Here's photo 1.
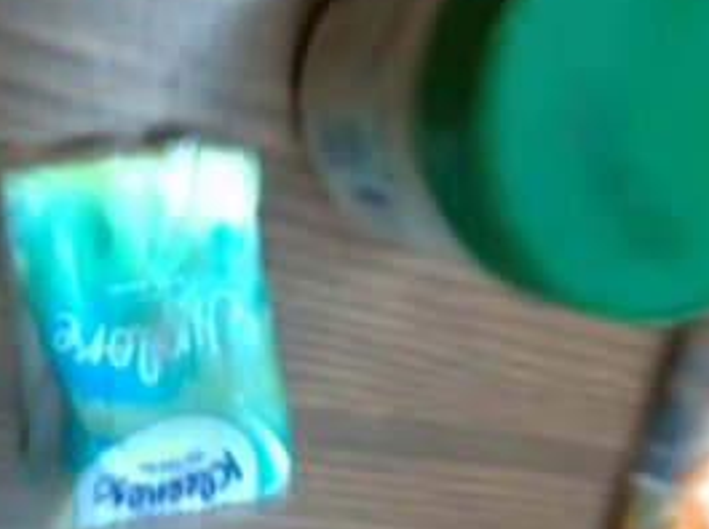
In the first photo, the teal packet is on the left.
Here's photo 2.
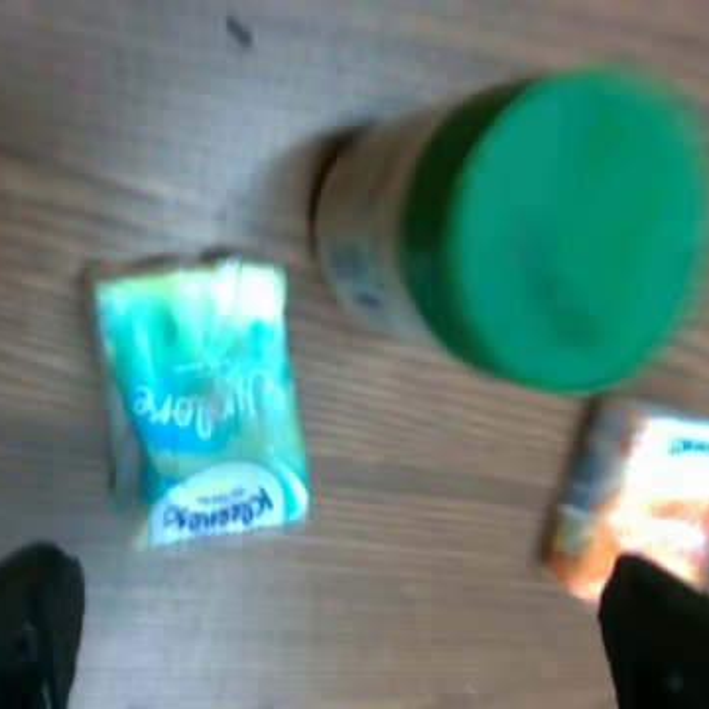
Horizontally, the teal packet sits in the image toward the left.
